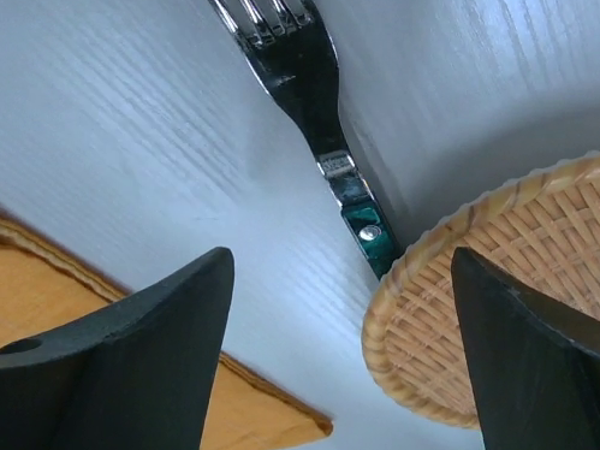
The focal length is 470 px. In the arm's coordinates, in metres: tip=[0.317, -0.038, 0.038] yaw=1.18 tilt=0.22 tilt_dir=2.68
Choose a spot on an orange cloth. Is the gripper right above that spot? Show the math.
Orange cloth: pixel (29, 288)
Spot straight below the gripper: (341, 227)
Error right in the picture ≈ -0.124 m
Error up in the picture ≈ -0.039 m
Picture right, in the arm's axes = (cos(yaw), sin(yaw)) = (cos(1.18), sin(1.18)) = (0.381, 0.925)
Picture up, in the arm's axes = (-sin(yaw), cos(yaw)) = (-0.925, 0.381)
Move = error right * picture right + error up * picture up = -0.124 * (0.381, 0.925) + (-0.039) * (-0.925, 0.381) = (-0.011, -0.130) m
New position = tip + move = (0.317, -0.038) + (-0.011, -0.130) = (0.306, -0.168) m
Length of the move = sqrt((-0.011)^2 + (-0.130)^2) = 0.130 m
Lined up (within 0.02 m)? 0.130 >= 0.02, so no
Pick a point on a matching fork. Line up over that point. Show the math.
Matching fork: pixel (285, 42)
Spot straight below the gripper: (341, 227)
Error right in the picture ≈ -0.014 m
Error up in the picture ≈ 0.062 m
Picture right, in the arm's axes = (cos(yaw), sin(yaw)) = (cos(1.18), sin(1.18)) = (0.381, 0.925)
Picture up, in the arm's axes = (-sin(yaw), cos(yaw)) = (-0.925, 0.381)
Move = error right * picture right + error up * picture up = -0.014 * (0.381, 0.925) + 0.062 * (-0.925, 0.381) = (-0.063, 0.011) m
New position = tip + move = (0.317, -0.038) + (-0.063, 0.011) = (0.254, -0.027) m
Length of the move = sqrt((-0.063)^2 + 0.011^2) = 0.064 m
Lined up before moving (within 0.02 m)? 0.064 >= 0.02, so no
